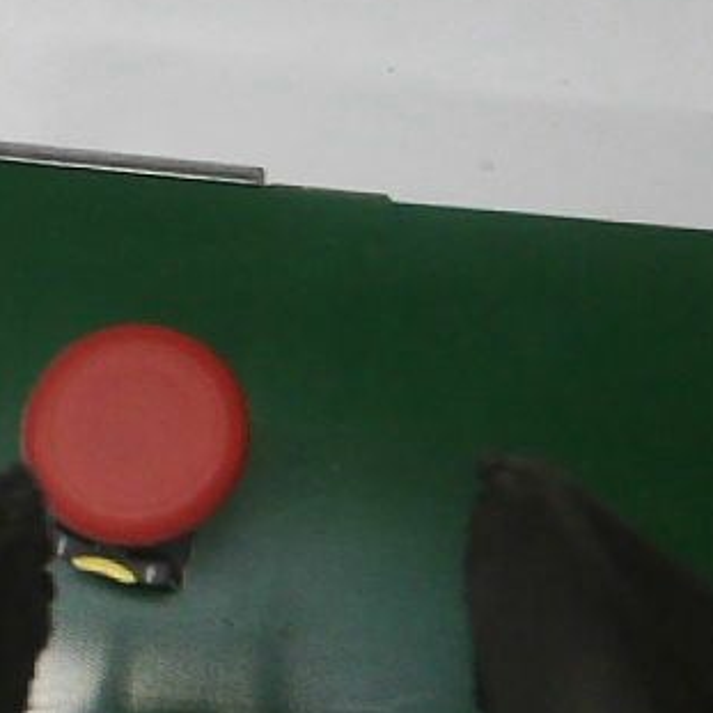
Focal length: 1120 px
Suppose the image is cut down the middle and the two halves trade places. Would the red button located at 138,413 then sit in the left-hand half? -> no
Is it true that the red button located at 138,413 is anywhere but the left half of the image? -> no
